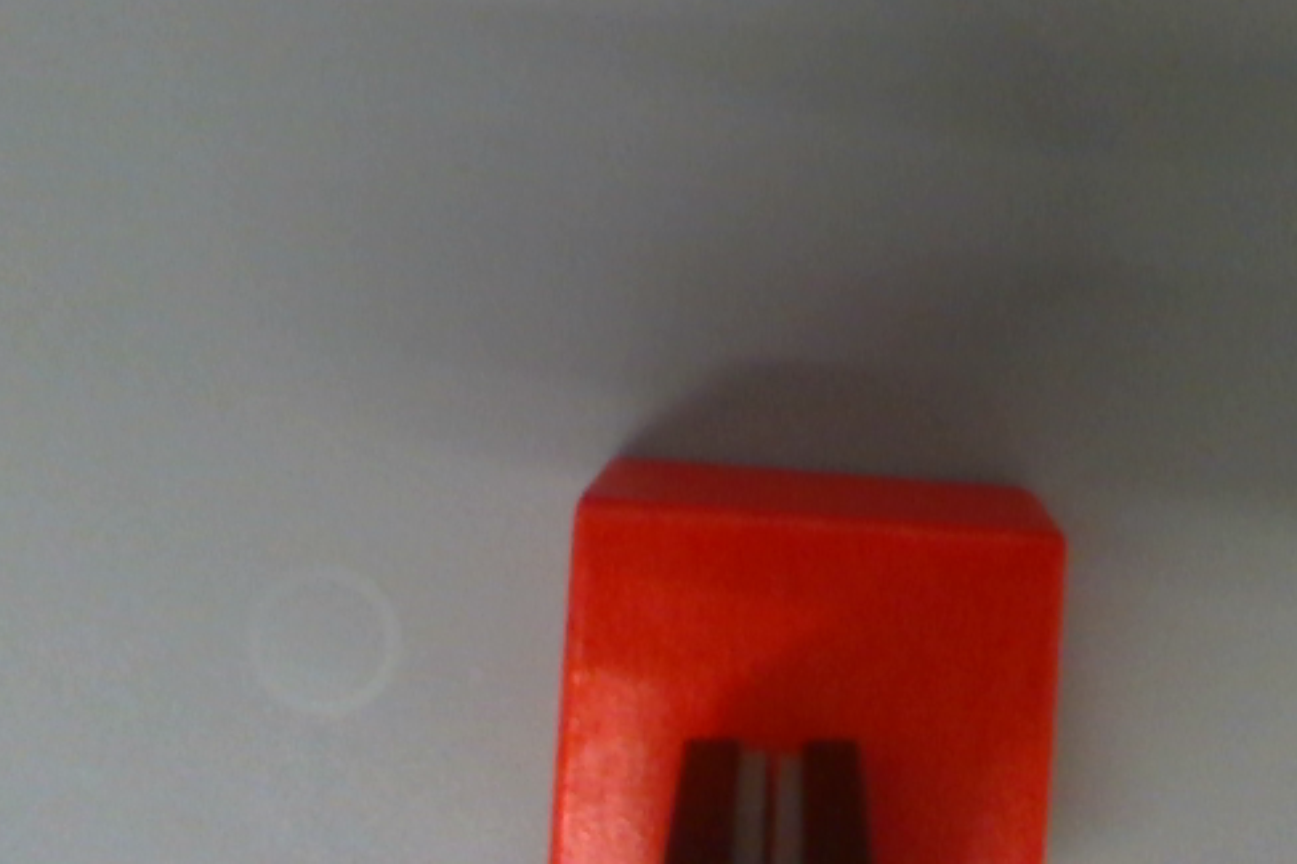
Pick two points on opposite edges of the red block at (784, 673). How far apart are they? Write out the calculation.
Actual size ≈ 4.3 cm
Opposite edges: (567, 659), (1052, 692)
Size in pixels = √((1052 - 567)² + (692 - 659)²) = 486 px
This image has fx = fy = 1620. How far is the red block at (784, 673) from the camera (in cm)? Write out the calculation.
Depth = focal length · actual size / size in pixels = 1620 · 4.3 / 486 = 14.3 cm
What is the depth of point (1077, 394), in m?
0.16
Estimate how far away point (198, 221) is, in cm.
16.6
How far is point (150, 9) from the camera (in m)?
0.17
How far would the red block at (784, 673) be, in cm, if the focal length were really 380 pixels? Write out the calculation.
Depth = focal length · actual size / size in pixels = 380 · 4.3 / 486 = 3.4 cm
